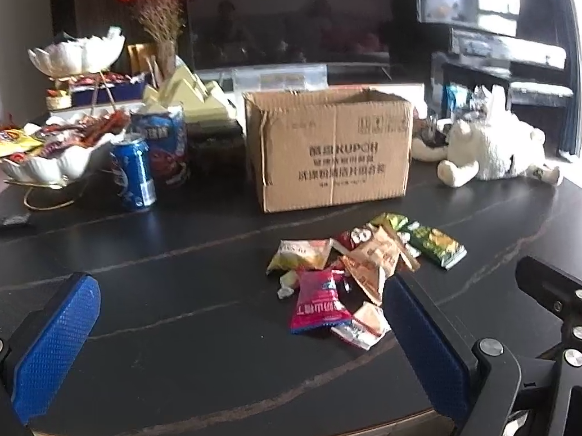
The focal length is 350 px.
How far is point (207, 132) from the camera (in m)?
0.60
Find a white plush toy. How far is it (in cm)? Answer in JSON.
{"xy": [496, 148], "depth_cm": 50.2}
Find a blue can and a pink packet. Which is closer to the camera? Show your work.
Blue can: pixel (133, 178), depth: about 49.1 cm
Pink packet: pixel (317, 308), depth: about 29.7 cm
Depths: 29.7 < 49.1
Closer to the camera: pink packet
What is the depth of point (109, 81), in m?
1.57
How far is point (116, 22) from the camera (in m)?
1.71
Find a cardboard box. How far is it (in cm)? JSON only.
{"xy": [333, 145], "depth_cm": 45.3}
